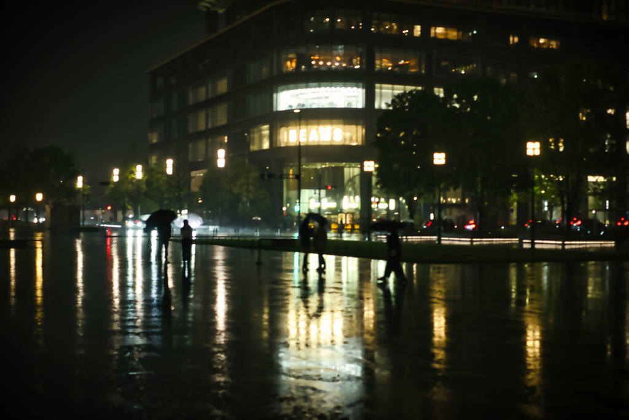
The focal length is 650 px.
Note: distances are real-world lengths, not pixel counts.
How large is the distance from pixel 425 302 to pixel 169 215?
1093cm

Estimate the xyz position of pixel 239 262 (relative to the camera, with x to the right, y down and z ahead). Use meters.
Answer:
(-3.10, 2.17, 26.98)

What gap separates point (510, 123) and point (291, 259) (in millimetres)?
32602

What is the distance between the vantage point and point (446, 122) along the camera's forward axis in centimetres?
5625

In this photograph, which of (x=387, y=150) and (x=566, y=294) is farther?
(x=387, y=150)

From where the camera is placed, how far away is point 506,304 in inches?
559

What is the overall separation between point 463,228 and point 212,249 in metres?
38.1

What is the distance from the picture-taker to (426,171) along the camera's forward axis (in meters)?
58.9

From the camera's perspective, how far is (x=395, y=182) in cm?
6019

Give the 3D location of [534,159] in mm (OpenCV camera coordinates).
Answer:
(17228, -3952, 50906)

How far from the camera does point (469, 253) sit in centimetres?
3372

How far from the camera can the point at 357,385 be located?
7.07m

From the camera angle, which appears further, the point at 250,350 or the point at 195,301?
the point at 195,301

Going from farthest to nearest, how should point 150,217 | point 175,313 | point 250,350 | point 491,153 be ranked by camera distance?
1. point 491,153
2. point 150,217
3. point 175,313
4. point 250,350

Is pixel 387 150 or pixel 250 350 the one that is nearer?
pixel 250 350

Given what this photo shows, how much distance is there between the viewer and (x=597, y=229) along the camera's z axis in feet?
195

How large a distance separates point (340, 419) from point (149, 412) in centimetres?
179

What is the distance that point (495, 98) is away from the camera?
5609 centimetres

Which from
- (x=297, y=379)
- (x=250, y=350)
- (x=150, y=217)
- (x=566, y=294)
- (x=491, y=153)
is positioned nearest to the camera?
(x=297, y=379)

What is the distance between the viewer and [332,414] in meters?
5.97

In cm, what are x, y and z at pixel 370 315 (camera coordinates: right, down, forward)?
(107, 202, 1246)

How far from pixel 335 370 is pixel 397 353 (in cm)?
135

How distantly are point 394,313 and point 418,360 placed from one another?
440 centimetres
